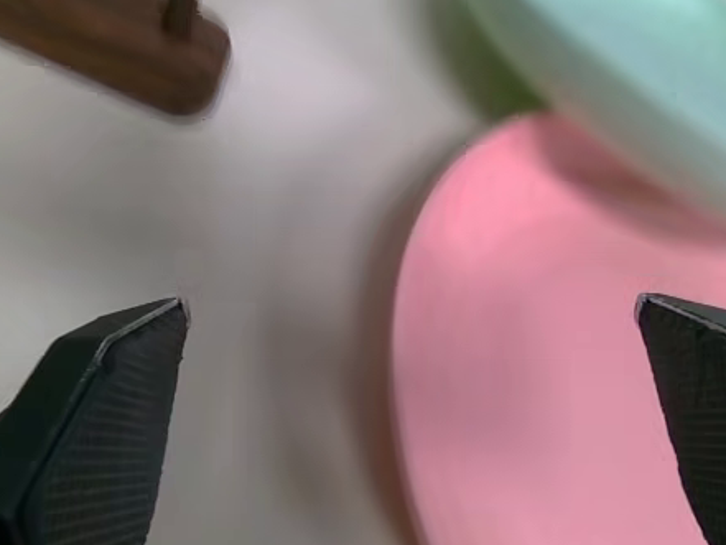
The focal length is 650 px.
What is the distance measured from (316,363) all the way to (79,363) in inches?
3.55

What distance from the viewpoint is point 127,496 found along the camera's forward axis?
7.6 centimetres

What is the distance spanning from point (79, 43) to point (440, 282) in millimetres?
111

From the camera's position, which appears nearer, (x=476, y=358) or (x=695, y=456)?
(x=695, y=456)

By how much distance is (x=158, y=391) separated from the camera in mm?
88

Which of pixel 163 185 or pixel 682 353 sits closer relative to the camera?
pixel 682 353

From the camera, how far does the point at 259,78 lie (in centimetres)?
19.9

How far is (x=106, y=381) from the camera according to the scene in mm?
70

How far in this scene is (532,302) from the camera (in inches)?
7.44

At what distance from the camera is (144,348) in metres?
0.082

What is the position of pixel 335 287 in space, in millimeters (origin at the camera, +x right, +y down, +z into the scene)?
(-7, 4, 170)

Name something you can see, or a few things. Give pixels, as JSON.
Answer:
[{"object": "pink plate", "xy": [608, 425]}]

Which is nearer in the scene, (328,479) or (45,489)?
(45,489)

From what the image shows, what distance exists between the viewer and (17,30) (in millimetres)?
161

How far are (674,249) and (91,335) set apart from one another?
20.9 centimetres

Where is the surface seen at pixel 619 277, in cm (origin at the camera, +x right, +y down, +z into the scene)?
(8.3, 0.2, 21.1)

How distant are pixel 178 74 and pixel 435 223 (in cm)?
7.8

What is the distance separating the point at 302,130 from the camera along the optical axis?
19.5 cm
